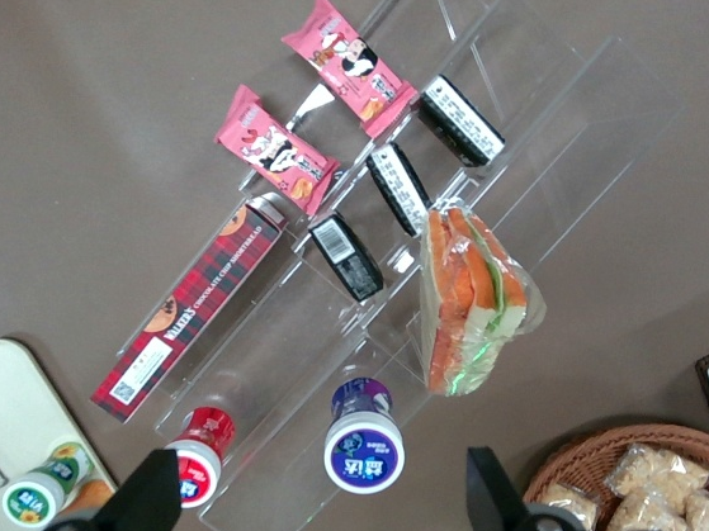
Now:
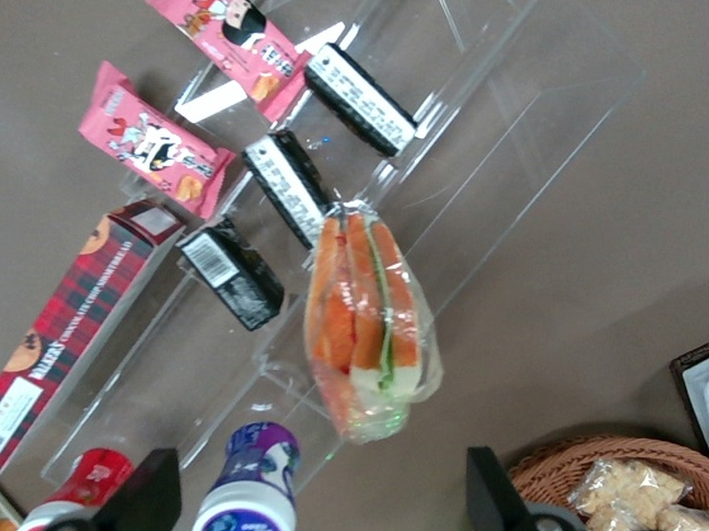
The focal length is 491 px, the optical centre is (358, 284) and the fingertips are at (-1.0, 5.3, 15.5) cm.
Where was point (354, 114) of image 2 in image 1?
[457, 131]
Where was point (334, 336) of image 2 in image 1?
[458, 287]
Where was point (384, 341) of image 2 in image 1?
[497, 290]
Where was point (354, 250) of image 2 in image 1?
[459, 232]
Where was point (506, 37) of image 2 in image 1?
[579, 75]
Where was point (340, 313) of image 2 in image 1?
[461, 271]
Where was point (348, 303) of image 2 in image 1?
[466, 264]
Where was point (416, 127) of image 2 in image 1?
[504, 142]
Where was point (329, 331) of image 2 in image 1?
[454, 283]
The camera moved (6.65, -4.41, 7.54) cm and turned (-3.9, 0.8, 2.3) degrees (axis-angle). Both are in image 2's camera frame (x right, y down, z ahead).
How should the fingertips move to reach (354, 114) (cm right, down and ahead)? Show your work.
Match in image 1: (457, 131)
Lens distortion: small
With the camera's turn undone = (457, 131) rotated by (3.9, -0.8, -2.3) degrees = (445, 90)
Parallax in x = 445 - 354 = 91 px
Pixels from centre = 445 - 358 = 87 px
Depth = (focal length · move right - pixels from centre · move ahead) / parallax = (491 · 6.65 - 87 · 7.54) / 91 = (3265.15 - 655.98) / 91 = 2609.17 / 91 = 28.7 cm
Right of the camera = (x - centre x) · depth / focal length = (354 - 358) · 28.7 / 491 = -0.2 cm
Down from the camera = (y - centre y) · depth / focal length = (114 - 284) · 28.7 / 491 = -9.9 cm
From the fingertips = (right, down, depth) - fingertips = (-0.2, -9.9, 28.7) - (-1.0, 5.3, 15.5) = (0.8, -15.2, 13.2) cm
Between the fingers? no
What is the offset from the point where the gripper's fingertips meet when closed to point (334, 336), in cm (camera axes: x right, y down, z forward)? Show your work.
Match in image 1: (458, 287)
Lens distortion: small
With the camera's turn undone = (458, 287) rotated by (3.9, -0.8, -2.3) degrees = (450, 250)
Parallax in x = 450 - 334 = 116 px
Pixels from centre = 450 - 358 = 92 px
Depth = (focal length · move right - pixels from centre · move ahead) / parallax = (491 · 6.65 - 92 · 7.54) / 116 = (3265.15 - 693.68) / 116 = 2571.47 / 116 = 22.2 cm
Right of the camera = (x - centre x) · depth / focal length = (334 - 358) · 22.2 / 491 = -1.1 cm
Down from the camera = (y - centre y) · depth / focal length = (336 - 284) · 22.2 / 491 = 2.4 cm
From the fingertips = (right, down, depth) - fingertips = (-1.1, 2.4, 22.2) - (-1.0, 5.3, 15.5) = (-0.1, -2.9, 6.7) cm
Between the fingers? no
